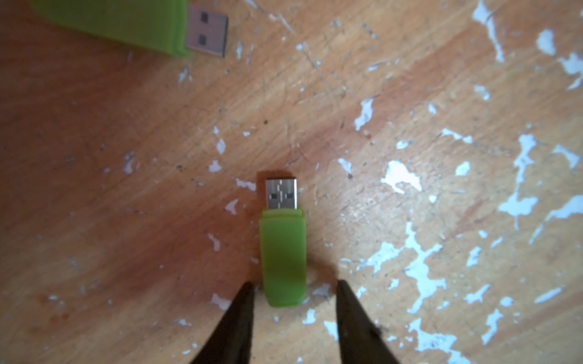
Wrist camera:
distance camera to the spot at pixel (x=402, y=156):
8.3 cm
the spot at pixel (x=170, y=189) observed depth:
8.0 cm
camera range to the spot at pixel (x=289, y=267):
8.3 cm
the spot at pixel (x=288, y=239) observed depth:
8.0 cm
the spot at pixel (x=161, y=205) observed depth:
8.2 cm
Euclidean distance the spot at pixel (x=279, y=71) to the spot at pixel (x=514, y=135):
9.7 cm
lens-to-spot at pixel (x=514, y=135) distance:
8.3 cm
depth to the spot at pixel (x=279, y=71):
7.2 cm
